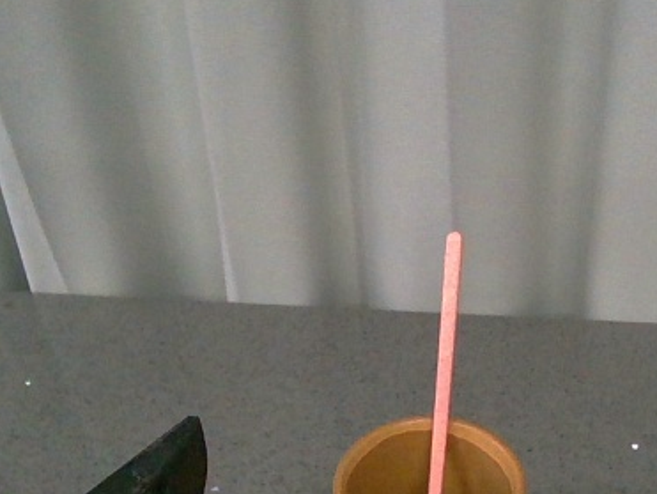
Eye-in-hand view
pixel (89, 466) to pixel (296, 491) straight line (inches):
6
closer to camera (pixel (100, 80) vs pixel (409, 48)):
pixel (409, 48)
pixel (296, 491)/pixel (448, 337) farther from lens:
pixel (296, 491)
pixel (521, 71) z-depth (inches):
21
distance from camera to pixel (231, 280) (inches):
27
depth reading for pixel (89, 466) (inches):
20
